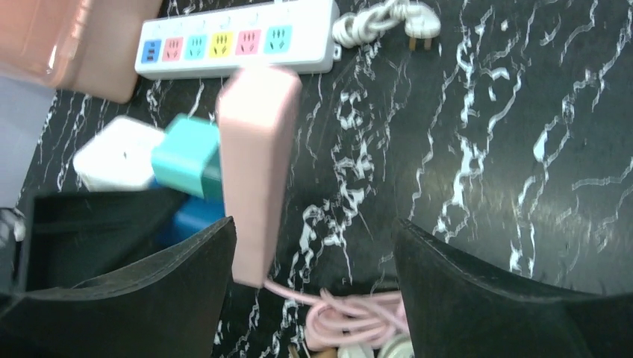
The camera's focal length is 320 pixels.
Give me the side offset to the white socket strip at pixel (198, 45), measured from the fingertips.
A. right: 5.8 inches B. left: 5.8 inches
B
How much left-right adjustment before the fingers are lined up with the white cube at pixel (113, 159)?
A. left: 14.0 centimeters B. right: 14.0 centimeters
A
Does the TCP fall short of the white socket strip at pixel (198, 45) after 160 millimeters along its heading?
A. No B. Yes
B
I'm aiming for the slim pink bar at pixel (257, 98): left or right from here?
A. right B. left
B
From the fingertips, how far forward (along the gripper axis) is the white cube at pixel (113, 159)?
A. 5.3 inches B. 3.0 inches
B
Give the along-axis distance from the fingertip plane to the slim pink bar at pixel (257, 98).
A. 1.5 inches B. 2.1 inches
A
